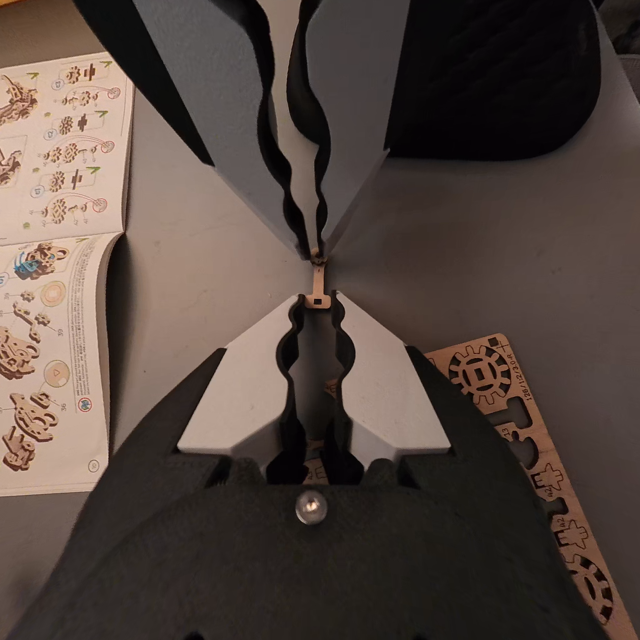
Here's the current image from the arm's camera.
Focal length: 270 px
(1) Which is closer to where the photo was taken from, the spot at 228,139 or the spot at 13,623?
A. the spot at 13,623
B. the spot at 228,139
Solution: B
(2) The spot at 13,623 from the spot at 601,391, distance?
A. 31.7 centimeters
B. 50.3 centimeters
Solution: A
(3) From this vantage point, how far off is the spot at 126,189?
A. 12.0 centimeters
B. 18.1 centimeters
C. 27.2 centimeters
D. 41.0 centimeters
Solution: B
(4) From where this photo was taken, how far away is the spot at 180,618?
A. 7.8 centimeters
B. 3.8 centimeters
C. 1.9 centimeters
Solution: B
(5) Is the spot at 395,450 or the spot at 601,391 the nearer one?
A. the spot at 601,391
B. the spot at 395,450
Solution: B
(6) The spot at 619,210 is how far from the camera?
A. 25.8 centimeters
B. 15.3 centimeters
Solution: B
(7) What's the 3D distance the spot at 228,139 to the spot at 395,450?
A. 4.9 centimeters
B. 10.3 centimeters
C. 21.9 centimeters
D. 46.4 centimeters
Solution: B
